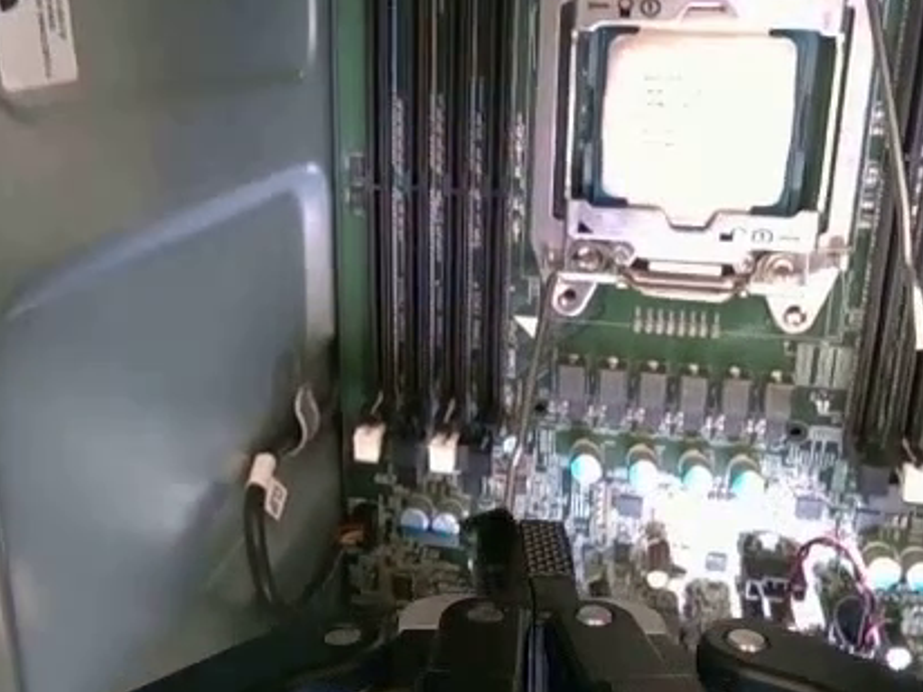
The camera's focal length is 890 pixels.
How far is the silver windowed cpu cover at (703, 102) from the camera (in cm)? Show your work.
Real span ≈ 7.7 cm
Endpoints: (535, 95), (871, 110)
Span in pixels = √((871 − 535)² + (110 − 95)²) = 336 px
Distance = focal length × real span ÷ span in pixels = 890 × 7.7 ÷ 336 = 20.4 cm
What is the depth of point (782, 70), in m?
0.200
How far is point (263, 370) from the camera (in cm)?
21.4
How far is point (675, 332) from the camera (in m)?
0.226
